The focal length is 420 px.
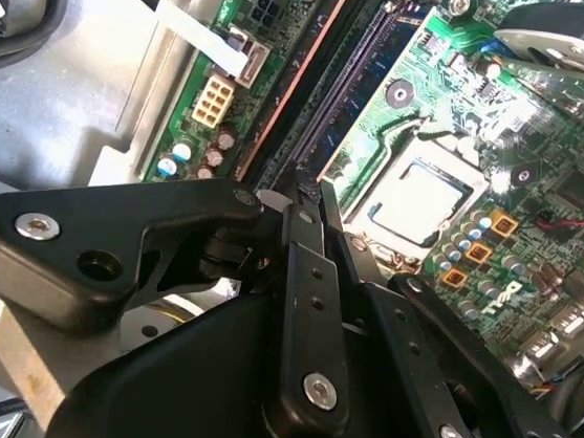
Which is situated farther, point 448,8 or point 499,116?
point 499,116

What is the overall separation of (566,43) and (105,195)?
123 millimetres

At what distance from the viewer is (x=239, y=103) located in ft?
0.548

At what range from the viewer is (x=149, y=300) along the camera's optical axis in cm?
9.4

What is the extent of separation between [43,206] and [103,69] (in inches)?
5.13

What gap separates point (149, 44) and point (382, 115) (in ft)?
0.345

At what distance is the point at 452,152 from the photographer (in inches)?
7.34

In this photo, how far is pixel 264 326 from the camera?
0.267 ft

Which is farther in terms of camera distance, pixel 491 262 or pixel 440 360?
pixel 491 262

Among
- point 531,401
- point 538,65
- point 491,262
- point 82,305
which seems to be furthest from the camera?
point 491,262

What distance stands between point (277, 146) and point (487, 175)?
0.329 ft

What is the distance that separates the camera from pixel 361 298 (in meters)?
0.100

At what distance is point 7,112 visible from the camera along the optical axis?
18.8 cm

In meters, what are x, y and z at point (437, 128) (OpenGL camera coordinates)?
(0.064, 0.040, -0.183)

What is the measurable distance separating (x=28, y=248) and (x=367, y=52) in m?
0.139

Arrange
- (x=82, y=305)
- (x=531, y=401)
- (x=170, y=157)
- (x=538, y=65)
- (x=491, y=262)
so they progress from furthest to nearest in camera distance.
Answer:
(x=491, y=262) > (x=170, y=157) > (x=538, y=65) > (x=531, y=401) > (x=82, y=305)

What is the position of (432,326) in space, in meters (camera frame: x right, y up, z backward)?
(0.036, -0.027, -0.105)

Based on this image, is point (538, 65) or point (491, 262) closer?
point (538, 65)

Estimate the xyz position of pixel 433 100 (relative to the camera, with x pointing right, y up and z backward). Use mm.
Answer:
(61, 51, -177)

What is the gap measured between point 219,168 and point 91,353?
4.71 inches

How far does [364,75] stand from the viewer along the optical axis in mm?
167

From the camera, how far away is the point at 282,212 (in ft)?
0.413

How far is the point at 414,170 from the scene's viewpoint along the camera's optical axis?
189 mm
